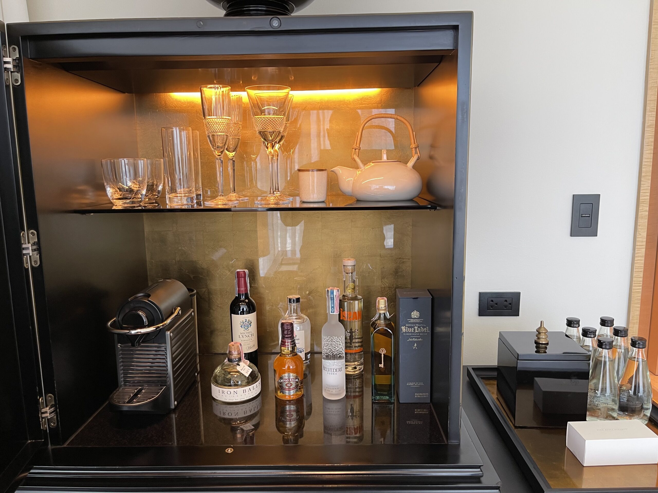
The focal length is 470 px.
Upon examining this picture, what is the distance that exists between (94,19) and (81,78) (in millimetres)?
155

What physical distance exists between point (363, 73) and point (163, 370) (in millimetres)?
912

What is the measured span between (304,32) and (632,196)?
1.13m

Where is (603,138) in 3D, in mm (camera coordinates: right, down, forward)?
(829, -328, 1419)

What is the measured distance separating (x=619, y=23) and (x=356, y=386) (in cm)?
130

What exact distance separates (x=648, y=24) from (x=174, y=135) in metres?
1.39

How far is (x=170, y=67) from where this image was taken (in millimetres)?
1110

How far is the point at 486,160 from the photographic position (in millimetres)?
1437

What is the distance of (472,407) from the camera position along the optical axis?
1.25 meters

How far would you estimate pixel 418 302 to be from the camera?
1.15 metres

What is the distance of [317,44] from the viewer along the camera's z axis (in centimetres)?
97

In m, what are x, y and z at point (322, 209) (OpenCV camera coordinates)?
(-0.02, -0.09, 1.14)

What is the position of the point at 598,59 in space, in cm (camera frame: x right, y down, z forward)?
(80, -55, 139)

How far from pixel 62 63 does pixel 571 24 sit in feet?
4.49

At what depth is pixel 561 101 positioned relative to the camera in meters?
1.41

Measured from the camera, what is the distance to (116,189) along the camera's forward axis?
116cm

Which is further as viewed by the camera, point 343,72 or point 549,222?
point 549,222

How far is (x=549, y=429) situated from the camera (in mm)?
1108

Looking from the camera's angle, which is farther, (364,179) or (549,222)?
(549,222)

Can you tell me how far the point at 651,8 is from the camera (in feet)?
4.47

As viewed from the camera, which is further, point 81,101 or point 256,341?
point 256,341
